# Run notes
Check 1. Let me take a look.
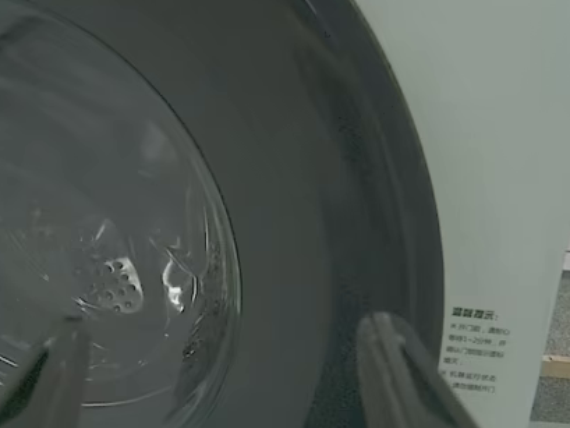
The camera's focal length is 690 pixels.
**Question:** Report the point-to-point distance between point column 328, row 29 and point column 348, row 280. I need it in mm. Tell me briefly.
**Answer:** approx 116 mm

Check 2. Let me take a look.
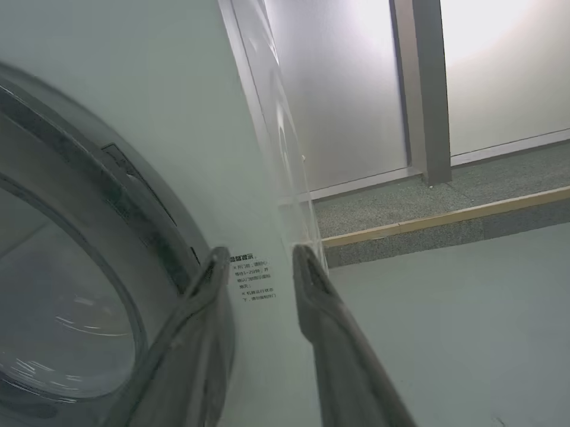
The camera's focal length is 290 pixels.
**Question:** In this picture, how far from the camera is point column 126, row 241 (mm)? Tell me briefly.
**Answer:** About 182 mm from the camera.

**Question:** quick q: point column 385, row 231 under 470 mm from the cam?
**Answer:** nope

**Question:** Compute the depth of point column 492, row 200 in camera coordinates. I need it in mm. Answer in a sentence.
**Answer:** It's roughly 944 mm from the lens.

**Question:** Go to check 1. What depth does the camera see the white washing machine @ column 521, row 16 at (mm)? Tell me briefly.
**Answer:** Somewhere near 324 mm.

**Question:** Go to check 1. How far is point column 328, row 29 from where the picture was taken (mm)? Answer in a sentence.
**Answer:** The camera is 287 mm from point column 328, row 29.

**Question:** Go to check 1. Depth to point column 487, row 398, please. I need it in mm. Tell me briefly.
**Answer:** Roughly 381 mm.

